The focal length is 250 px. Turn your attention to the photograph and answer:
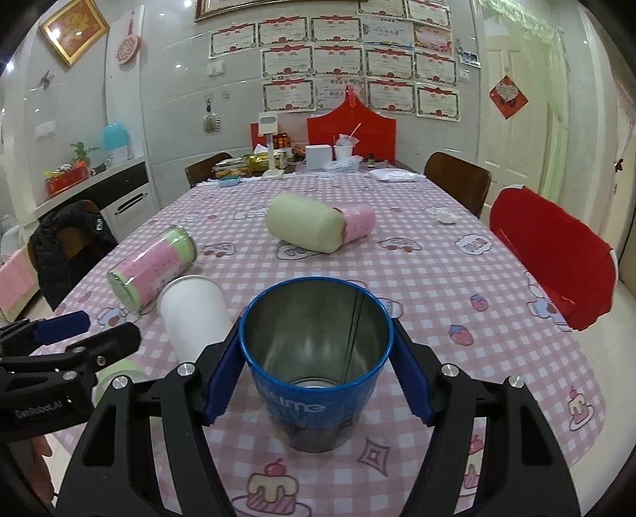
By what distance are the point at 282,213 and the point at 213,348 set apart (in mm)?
275

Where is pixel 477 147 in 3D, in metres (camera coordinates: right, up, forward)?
(0.960, 0.669, 1.114)

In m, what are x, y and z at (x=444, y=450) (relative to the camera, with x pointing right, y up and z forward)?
(0.032, -0.048, 0.042)

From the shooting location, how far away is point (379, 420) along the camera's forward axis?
0.153 m

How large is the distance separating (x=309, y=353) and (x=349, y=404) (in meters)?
0.059

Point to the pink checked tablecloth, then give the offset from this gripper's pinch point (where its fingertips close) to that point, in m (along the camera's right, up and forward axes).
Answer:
(457, 286), offset (0.181, 0.002, 0.151)

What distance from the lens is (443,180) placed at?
2.696 ft

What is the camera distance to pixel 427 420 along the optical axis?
0.062 metres

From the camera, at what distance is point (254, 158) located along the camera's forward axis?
2.840 ft

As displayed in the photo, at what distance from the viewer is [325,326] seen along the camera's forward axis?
13.6cm

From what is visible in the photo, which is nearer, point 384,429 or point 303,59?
point 384,429

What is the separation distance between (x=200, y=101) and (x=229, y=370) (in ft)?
4.822

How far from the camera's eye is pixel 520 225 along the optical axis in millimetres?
470

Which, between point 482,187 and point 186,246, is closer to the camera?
point 186,246

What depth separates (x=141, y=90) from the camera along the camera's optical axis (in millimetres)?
956

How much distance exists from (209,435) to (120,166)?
1492 mm

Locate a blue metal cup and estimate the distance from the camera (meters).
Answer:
[313,393], 0.079 meters

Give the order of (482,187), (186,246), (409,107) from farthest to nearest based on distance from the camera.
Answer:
1. (409,107)
2. (482,187)
3. (186,246)

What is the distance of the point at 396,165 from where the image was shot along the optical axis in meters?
0.942
